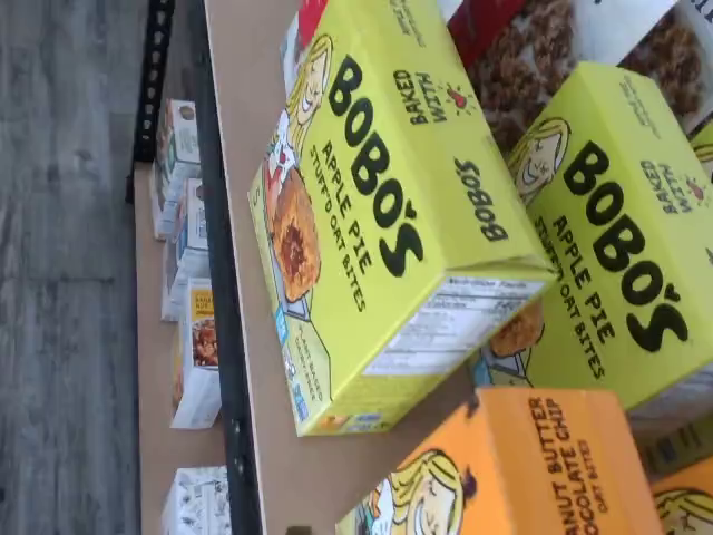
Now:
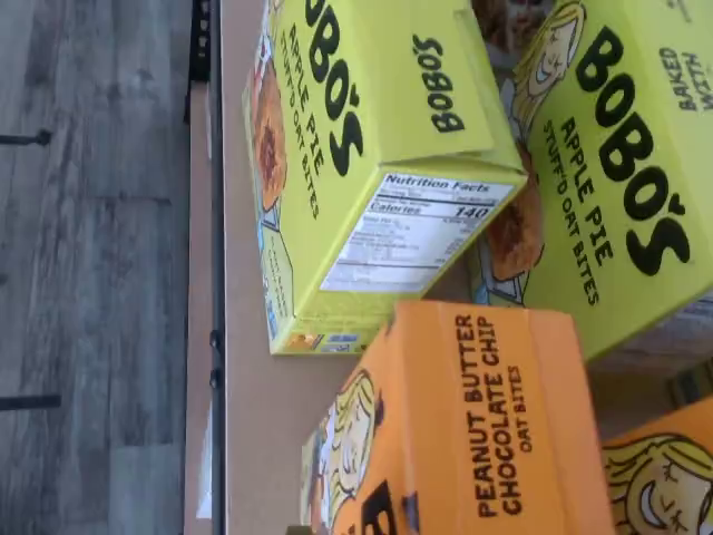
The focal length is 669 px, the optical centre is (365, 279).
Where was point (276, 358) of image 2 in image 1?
[303, 439]
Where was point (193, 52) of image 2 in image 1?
[138, 135]
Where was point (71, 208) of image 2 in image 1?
[12, 292]
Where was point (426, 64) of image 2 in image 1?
[468, 183]
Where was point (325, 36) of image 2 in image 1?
[372, 157]
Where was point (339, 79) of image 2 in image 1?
[391, 195]
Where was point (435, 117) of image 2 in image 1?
[483, 228]
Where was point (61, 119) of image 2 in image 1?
[1, 202]
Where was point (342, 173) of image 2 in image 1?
[397, 274]
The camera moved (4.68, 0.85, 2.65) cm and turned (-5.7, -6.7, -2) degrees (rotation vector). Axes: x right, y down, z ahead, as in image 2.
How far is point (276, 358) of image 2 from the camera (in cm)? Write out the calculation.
Match in image 1: (303, 439)
Lens distortion: small
Without the rotation = (303, 439) rotated by (5.7, 6.7, 2) degrees = (378, 369)
Disparity in x = 378 - 276 = 102 px
Pixels from centre = 378 - 365 = 13 px
Depth = (focal length × move right - pixels from centre × move ahead) / disparity = (669 × 4.68 - 13 × 2.65) / 102 = (3130.92 - 34.45) / 102 = 3096.47 / 102 = 30.4 cm
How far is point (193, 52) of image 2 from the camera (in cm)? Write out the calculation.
Match in image 1: (138, 135)
Lens distortion: small
Without the rotation = (138, 135) rotated by (5.7, 6.7, 2) degrees = (224, 63)
Disparity in x = 224 - 193 = 31 px
Pixels from centre = 224 - 365 = -141 px
Depth = (focal length × move right - pixels from centre × move ahead) / disparity = (669 × 4.68 - (-141) × 2.65) / 31 = (3130.92 - (-373.65)) / 31 = 3504.57 / 31 = 113.1 cm
